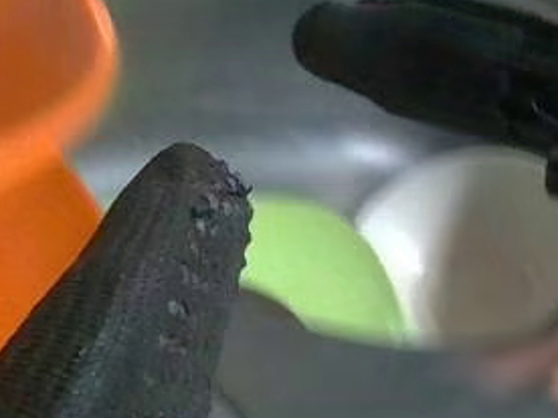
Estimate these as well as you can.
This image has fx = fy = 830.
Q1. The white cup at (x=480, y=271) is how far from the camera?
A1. 53.4 centimeters

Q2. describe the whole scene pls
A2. Two black fingers, one with a rough, worn-looking tip, reach into view over a smooth grey, metallic-looking surface. An orange object is at the left edge, with a light green rounded item near the middle and a white rounded item on the right. The background is blurry.

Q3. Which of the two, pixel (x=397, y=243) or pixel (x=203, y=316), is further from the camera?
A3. pixel (x=397, y=243)

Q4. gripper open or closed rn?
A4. It's open.

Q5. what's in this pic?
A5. A close-up from a gripper camera showing two dark gripper fingers in front of orange, light green and white items on a grey surface.

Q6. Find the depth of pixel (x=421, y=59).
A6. 21.5 centimeters

